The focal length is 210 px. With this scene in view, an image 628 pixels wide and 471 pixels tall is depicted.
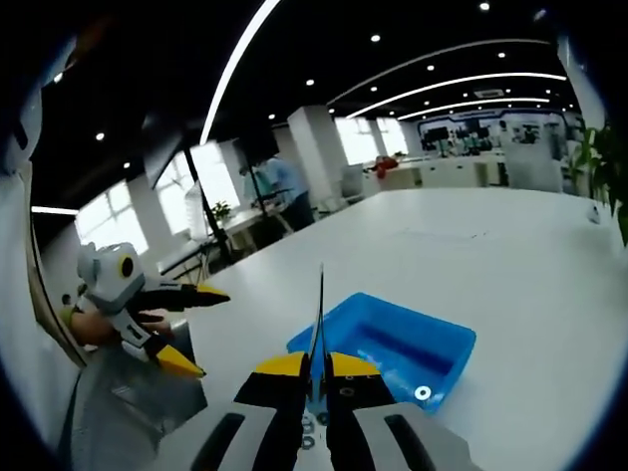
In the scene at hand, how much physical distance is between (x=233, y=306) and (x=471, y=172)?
8.365 feet

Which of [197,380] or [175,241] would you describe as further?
[175,241]

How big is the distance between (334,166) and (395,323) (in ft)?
13.079

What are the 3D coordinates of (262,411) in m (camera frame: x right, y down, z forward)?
(-0.016, 0.053, 0.046)

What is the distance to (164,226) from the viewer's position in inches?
132.78

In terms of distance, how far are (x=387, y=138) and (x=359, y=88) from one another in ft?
6.568

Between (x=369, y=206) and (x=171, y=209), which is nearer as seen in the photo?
(x=369, y=206)

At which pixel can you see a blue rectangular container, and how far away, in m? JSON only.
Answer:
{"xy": [393, 345], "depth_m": 0.215}

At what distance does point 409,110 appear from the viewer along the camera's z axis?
4665 mm

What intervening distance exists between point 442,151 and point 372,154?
1.855 meters

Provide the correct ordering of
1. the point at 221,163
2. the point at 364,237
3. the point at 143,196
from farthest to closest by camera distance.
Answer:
1. the point at 221,163
2. the point at 143,196
3. the point at 364,237

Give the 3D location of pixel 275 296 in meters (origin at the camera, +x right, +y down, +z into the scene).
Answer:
(-0.082, 0.129, 0.431)

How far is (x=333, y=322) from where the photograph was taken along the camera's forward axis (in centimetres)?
24.3

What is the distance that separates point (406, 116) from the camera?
4780 mm

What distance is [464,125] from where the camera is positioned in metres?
3.611

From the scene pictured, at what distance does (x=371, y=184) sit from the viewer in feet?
9.624

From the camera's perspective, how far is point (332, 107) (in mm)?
4198

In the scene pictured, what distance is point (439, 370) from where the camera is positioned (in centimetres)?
15.6
